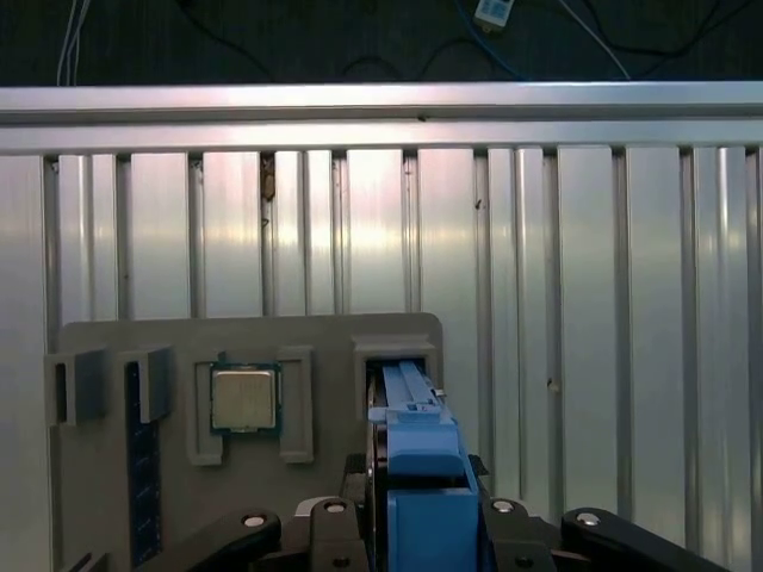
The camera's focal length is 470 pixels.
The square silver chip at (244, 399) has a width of 0.03 m.
